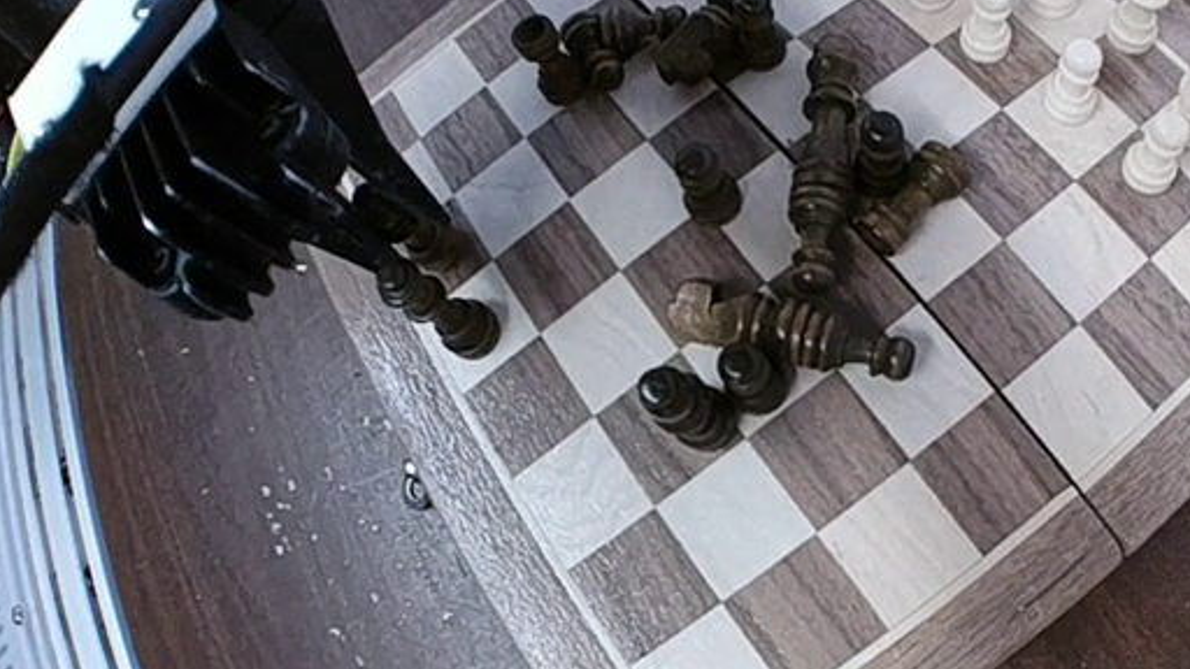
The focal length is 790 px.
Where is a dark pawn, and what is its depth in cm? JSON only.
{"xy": [693, 412], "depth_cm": 18.8}
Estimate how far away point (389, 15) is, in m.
0.316
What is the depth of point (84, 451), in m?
0.289
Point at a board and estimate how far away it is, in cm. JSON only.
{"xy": [740, 619], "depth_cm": 19.0}
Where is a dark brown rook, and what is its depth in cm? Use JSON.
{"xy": [937, 168], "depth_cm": 19.6}
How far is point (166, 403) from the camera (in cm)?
28.3
